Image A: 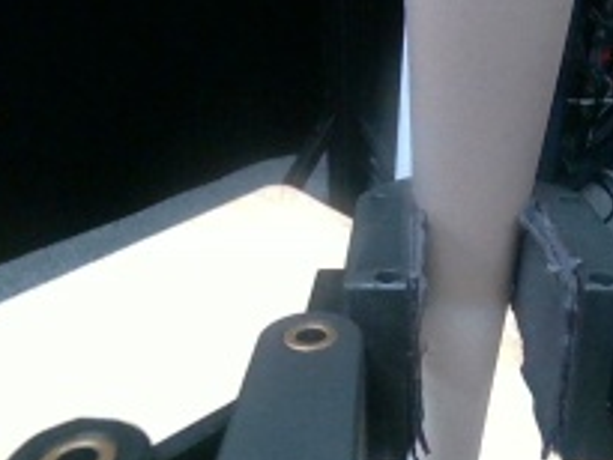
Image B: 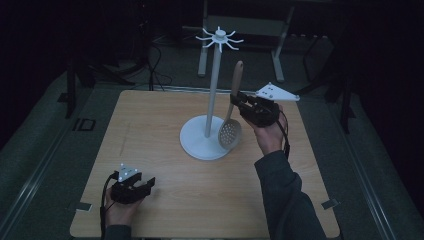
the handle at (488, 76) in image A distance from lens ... 7 cm.
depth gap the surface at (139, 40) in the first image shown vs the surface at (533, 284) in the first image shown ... 130 cm.
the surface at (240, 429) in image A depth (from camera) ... 6 cm.
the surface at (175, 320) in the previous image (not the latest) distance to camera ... 53 cm.
